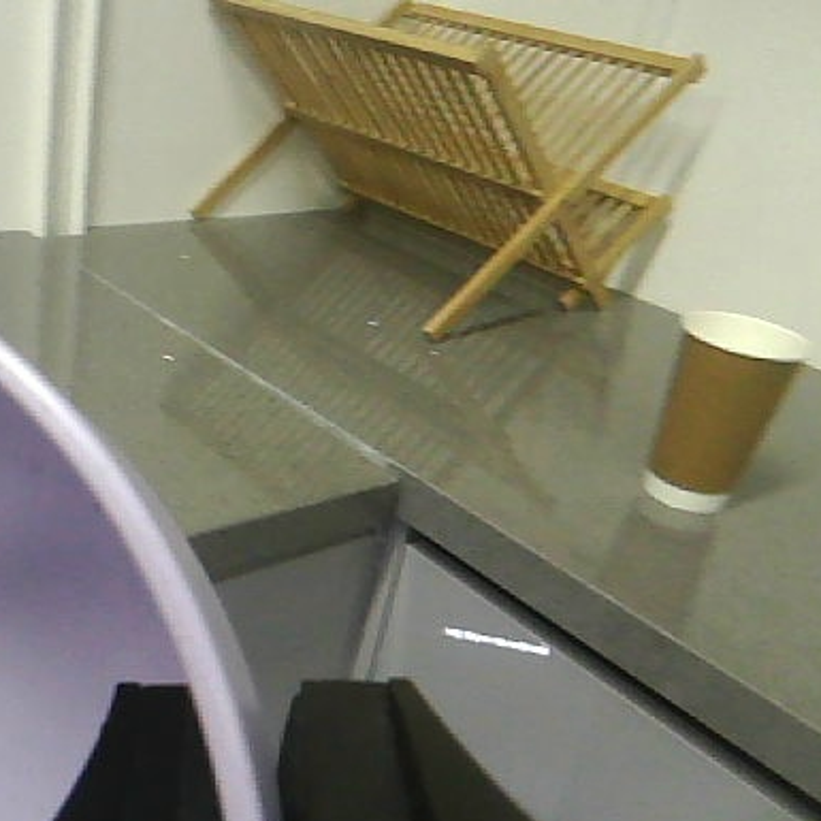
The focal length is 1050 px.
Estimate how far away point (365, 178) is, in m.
1.343
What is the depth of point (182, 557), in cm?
10.1
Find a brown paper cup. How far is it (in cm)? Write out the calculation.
Location: (738, 361)
Endpoints: (703, 510), (750, 315)
Span in pixels = √((750 - 703)² + (510 - 315)²) = 201 px
True span ≈ 15.2 cm
Depth = focal length × true span / span in pixels = 1050 × 15.2 / 201 = 79.4 cm
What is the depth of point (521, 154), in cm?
101.9
